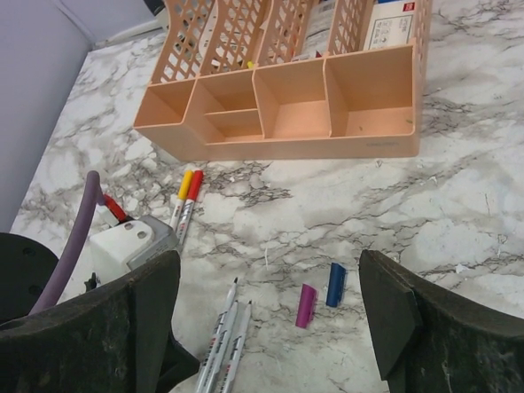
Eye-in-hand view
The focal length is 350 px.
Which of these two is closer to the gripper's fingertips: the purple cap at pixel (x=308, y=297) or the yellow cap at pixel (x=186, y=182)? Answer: The purple cap
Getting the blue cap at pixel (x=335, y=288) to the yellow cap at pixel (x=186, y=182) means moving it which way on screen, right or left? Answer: Left
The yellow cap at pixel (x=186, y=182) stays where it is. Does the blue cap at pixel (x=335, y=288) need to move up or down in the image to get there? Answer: Up
